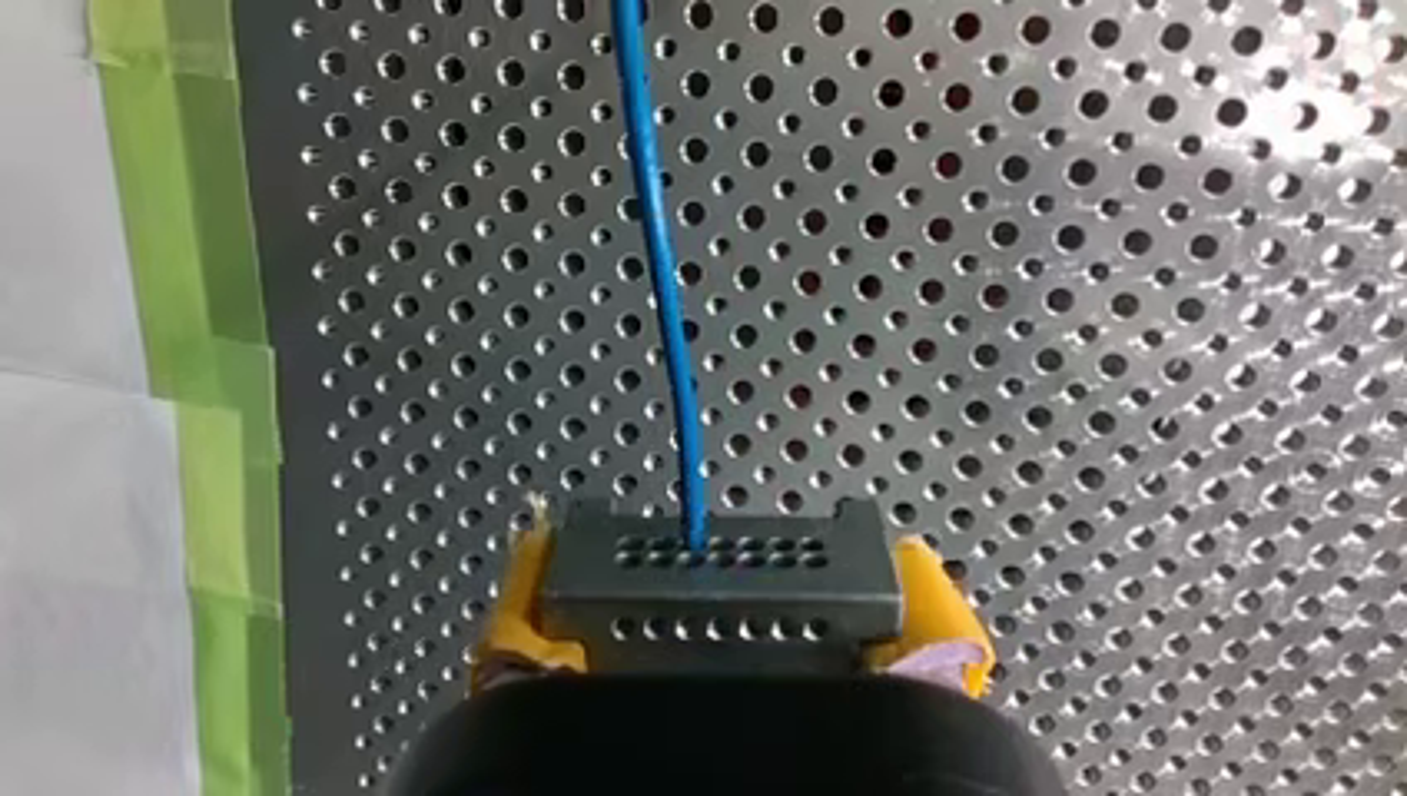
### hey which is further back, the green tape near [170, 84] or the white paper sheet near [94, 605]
The white paper sheet

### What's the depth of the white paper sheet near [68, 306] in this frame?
37.2 centimetres

